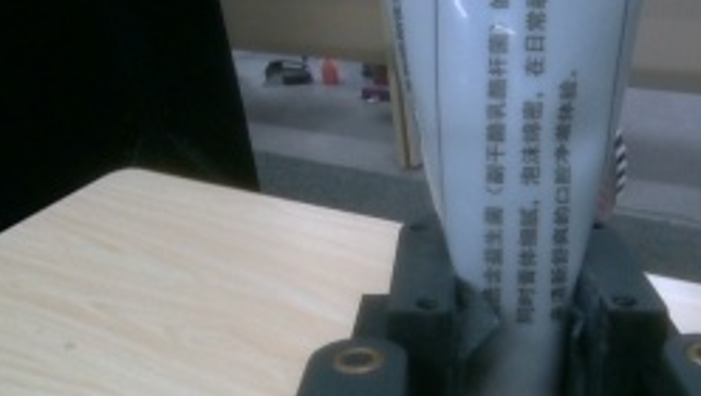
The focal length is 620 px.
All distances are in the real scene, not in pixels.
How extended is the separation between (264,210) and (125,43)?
1.03m

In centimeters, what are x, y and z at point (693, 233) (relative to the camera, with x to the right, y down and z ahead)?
(84.6, 8.6, 140.0)

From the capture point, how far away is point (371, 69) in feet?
7.80

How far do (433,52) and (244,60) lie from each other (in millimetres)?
2868

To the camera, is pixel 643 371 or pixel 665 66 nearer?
pixel 643 371

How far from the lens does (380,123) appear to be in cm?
211.3

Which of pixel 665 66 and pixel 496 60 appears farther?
pixel 665 66

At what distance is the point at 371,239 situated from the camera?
0.48 meters

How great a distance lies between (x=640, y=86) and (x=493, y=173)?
1437 mm

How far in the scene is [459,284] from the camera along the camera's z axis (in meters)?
0.08

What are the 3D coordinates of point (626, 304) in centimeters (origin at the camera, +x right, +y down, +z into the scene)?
(3.5, 1.4, 7.4)

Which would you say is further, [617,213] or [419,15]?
[617,213]

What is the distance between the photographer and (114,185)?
626mm

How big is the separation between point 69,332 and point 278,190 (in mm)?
1390

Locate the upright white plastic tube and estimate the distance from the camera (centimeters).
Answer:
[524,94], 7.2 centimeters

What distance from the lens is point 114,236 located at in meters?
0.55

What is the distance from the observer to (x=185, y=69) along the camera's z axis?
144.6 centimetres

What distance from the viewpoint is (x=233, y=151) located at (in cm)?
151.3
